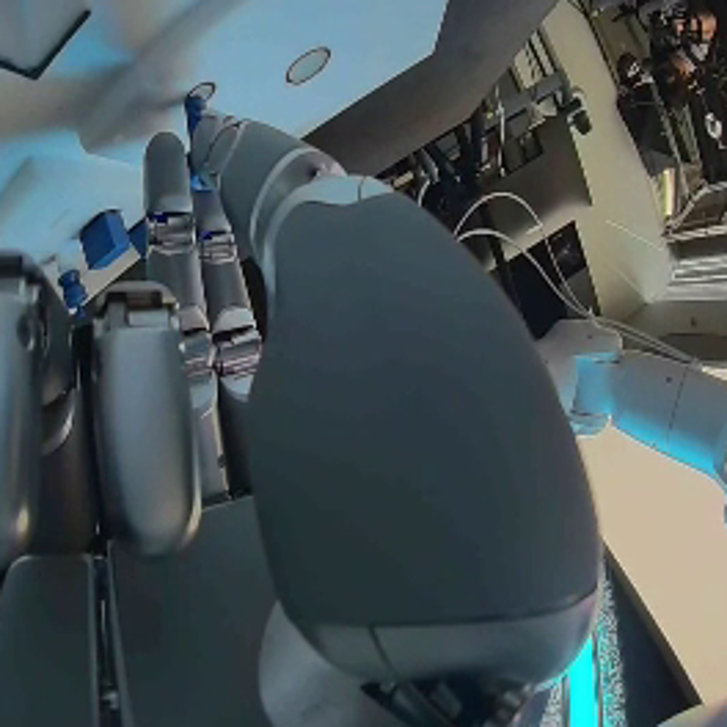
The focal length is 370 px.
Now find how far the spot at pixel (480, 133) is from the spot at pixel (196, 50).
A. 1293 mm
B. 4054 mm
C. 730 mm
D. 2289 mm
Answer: C
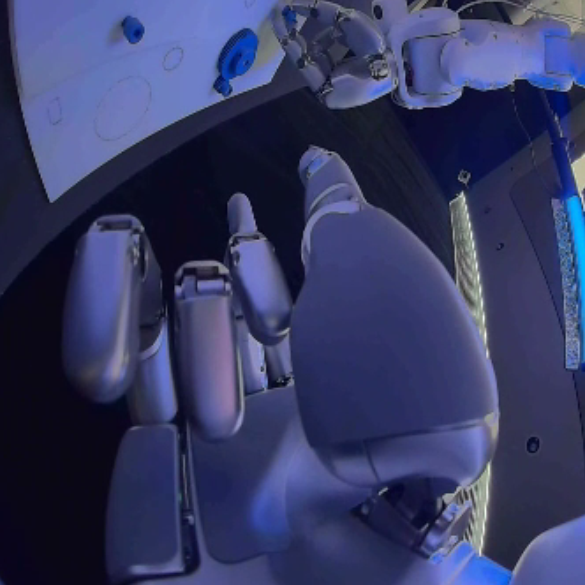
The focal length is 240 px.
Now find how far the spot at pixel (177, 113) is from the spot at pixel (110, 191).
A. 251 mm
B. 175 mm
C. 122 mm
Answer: C
